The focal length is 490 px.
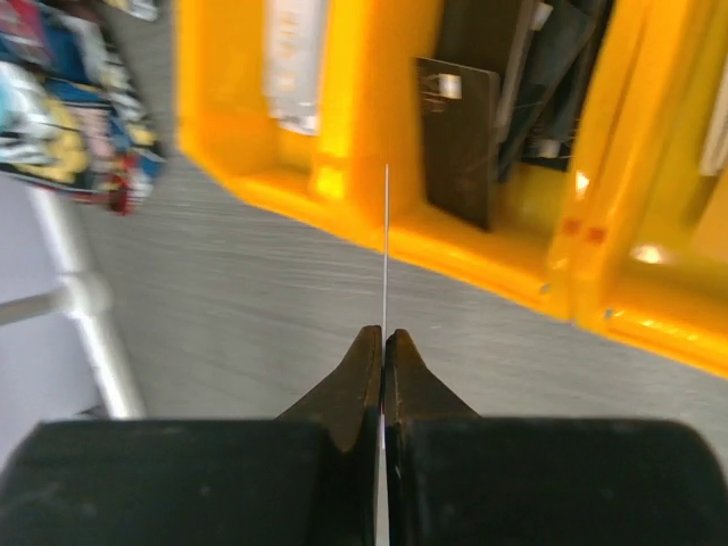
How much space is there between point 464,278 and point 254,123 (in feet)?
0.585

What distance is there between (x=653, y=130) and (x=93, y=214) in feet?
1.854

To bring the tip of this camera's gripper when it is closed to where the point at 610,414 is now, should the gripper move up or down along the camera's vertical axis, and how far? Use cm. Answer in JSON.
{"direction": "down", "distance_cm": 5.8}

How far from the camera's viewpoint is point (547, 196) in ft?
0.806

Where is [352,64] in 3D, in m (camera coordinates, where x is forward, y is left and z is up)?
(0.214, 0.005, 0.090)

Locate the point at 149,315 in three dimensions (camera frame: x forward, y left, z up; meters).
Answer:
(0.542, 0.230, -0.046)

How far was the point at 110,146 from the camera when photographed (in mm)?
487

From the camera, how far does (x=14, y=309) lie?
1.735 feet

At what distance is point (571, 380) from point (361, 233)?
0.144m

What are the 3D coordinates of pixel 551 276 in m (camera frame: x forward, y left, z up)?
(0.189, -0.074, -0.002)

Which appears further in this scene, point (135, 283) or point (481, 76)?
point (135, 283)

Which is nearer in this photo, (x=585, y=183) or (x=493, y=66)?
(x=585, y=183)

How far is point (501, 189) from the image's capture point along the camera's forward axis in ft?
0.816

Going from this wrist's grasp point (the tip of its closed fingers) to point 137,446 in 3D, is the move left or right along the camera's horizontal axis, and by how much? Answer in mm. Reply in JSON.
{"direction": "left", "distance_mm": 21}

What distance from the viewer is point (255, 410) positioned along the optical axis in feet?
1.526

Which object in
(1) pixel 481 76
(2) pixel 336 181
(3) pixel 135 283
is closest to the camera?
(1) pixel 481 76

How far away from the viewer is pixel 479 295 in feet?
0.961

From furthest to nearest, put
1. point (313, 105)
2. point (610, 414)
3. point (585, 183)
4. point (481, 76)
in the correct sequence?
point (313, 105), point (610, 414), point (481, 76), point (585, 183)

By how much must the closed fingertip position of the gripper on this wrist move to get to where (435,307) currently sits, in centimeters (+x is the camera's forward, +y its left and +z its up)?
(16.6, -4.0, -0.2)

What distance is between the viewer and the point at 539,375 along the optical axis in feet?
0.922

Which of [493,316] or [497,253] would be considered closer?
[497,253]

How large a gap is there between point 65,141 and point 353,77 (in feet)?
1.335

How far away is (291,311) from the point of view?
39.9 cm

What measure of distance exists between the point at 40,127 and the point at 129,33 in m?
0.140

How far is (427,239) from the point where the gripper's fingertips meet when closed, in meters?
0.116

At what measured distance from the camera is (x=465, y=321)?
0.303 metres
